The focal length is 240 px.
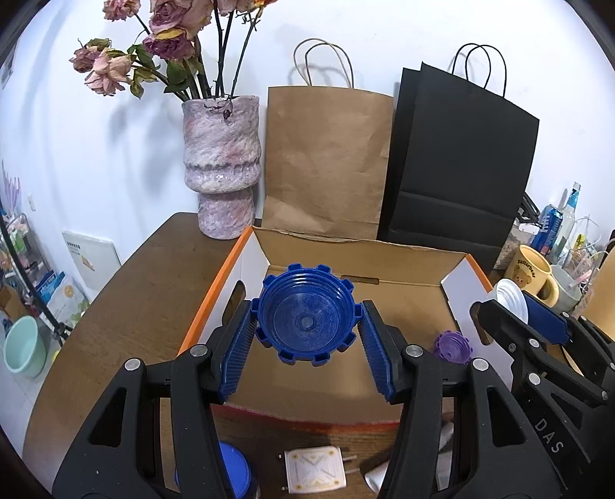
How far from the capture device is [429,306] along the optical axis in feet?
0.97

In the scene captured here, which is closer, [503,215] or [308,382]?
[308,382]

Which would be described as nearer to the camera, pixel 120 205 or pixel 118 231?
pixel 120 205

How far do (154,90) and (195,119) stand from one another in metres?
0.24

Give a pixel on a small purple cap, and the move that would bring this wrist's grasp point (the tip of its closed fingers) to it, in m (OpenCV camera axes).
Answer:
(452, 346), offset (0.171, 0.084, 0.087)

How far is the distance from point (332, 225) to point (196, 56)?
32.9 centimetres

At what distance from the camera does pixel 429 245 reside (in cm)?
35.5

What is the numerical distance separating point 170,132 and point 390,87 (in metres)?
0.44

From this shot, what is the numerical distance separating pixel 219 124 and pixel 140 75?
15.7cm

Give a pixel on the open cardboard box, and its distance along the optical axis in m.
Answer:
(357, 249), 0.311 m

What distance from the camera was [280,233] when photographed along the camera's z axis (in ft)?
1.01

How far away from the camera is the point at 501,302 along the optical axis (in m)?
0.10

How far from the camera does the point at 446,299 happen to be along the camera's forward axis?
1.011ft

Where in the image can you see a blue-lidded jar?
[230, 474]

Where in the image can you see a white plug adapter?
(313,470)

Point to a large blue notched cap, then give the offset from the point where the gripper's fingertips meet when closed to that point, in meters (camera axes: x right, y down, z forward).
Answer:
(306, 318), offset (0.001, 0.004, -0.011)

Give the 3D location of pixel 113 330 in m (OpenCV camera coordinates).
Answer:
(-0.243, 0.110, 0.211)

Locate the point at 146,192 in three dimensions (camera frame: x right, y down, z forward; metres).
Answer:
(-0.393, -0.126, 0.480)

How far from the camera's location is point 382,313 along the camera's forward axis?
285 mm

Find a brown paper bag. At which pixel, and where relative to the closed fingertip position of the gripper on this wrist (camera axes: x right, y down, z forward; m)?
(326, 161), offset (0.033, -0.161, 0.219)

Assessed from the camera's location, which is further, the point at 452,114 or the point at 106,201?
the point at 106,201

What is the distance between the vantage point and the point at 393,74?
1.011 feet

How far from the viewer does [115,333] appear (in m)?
0.21
